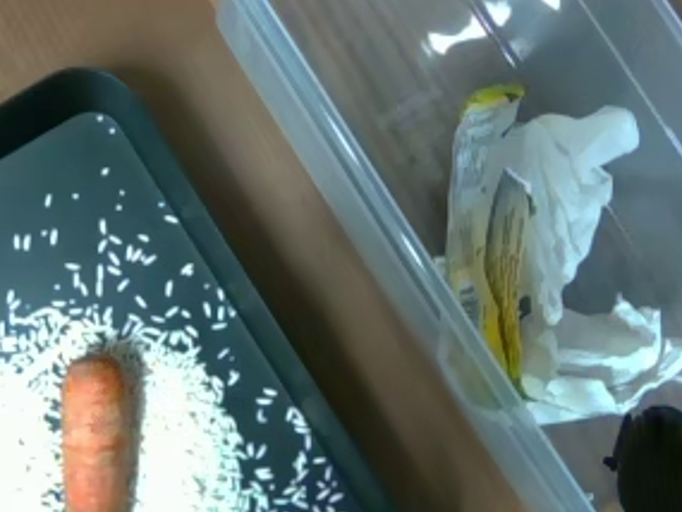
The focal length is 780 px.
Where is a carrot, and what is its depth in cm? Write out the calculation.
Location: (96, 431)
Edges: (65, 482), (130, 482)
Apparent span = 130 - 65 = 65 px
Actual span ≈ 2.6 cm
Depth = focal length × actual span / apparent span = 780 × 2.6 / 65 = 31.2 cm
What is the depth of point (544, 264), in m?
0.303
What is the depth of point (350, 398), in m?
0.349
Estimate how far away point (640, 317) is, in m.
0.320
